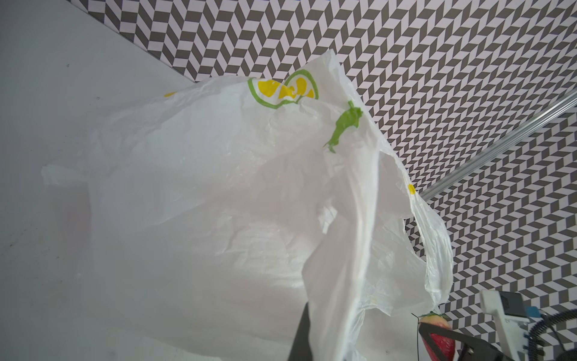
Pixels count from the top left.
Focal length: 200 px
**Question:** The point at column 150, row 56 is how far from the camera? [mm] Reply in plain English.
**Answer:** The point at column 150, row 56 lies at roughly 386 mm from the camera.

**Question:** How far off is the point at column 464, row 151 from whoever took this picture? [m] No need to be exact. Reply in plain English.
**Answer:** Relative to the camera, the point at column 464, row 151 sits at a depth of 0.74 m.

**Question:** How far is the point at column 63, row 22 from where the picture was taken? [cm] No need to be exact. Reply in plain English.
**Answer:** Relative to the camera, the point at column 63, row 22 sits at a depth of 31 cm.

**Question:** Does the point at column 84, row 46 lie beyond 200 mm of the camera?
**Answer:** yes

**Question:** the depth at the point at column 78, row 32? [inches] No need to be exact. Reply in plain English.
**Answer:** From the viewpoint of this photo, the point at column 78, row 32 is 12 in away.

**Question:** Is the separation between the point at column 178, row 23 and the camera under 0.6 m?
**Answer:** yes

